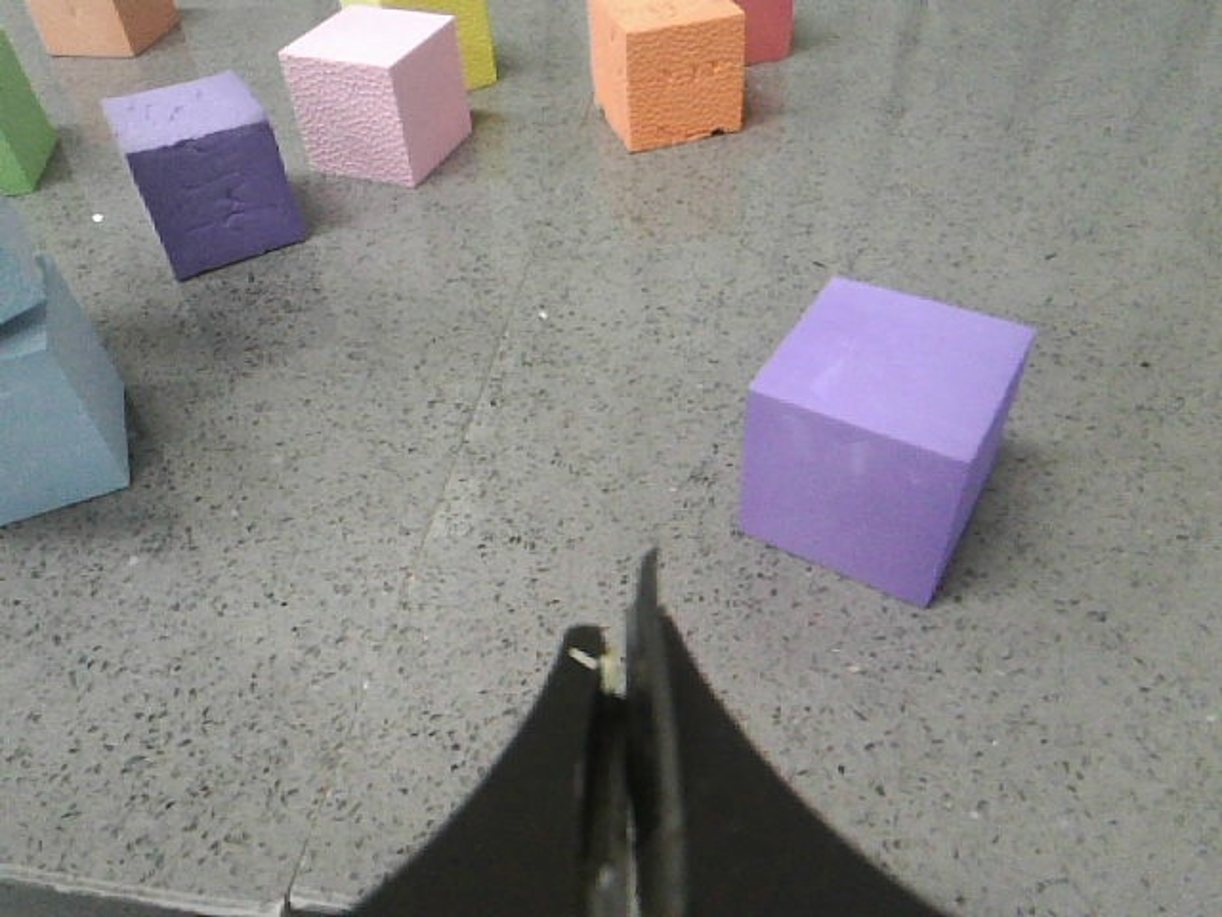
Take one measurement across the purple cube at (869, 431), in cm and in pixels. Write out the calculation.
Actual size ≈ 8.2 cm
Edge pixels: (825, 565), (914, 297)
Apparent size = √((914 − 825)² + (565 − 297)²) = 282 px
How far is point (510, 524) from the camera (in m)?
0.299
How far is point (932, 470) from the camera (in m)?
0.234
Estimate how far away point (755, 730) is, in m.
0.244
